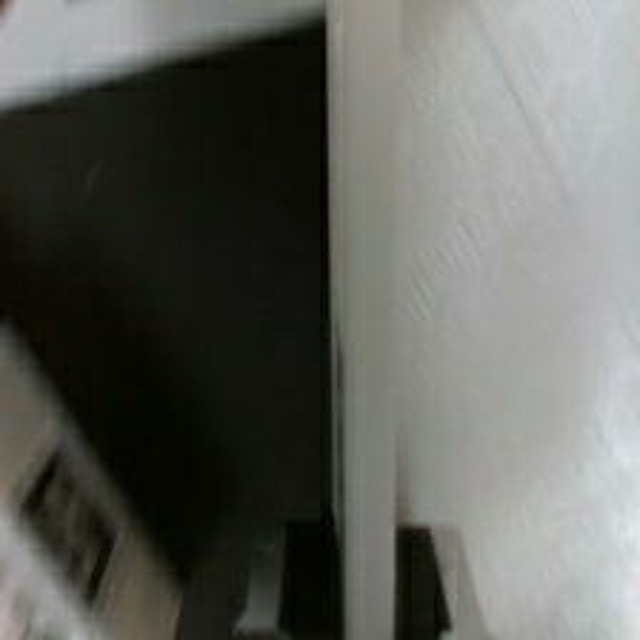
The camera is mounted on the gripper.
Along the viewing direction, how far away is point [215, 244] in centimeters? 12.1
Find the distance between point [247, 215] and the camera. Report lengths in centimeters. 12.1
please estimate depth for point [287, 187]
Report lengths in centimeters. 12.0
